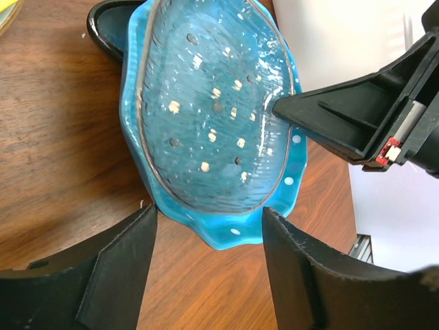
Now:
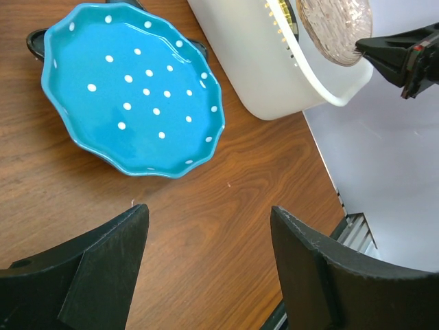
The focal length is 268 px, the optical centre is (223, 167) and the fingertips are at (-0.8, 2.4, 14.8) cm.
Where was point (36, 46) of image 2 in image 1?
[99, 27]
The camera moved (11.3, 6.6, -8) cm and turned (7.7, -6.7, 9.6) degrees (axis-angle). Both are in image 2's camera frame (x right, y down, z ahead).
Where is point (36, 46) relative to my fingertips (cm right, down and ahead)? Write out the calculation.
In image 1: (99, 27)
Lens distortion: small
Without the rotation = (99, 27) rotated by (-7.7, 6.7, -9.6) degrees = (124, 93)
Shift in x = 124 - 36 = 88 px
Pixels from centre = 124 - 223 = -99 px
Depth = (focal length * move right - pixels from centre * move ahead) / shift = (268 * 11.3 - (-99) * (-8)) / 88 = (3028.4 - 792) / 88 = 2236.4 / 88 = 25.4 cm
Right of the camera ≈ -18.0 cm
Down from the camera ≈ -11.6 cm
From the fingertips = (right, down, depth) - fingertips = (-18.0, -11.6, 25.4) - (-0.8, 2.4, 14.8) = (-17.2, -14.0, 10.6) cm
Between the fingers? no
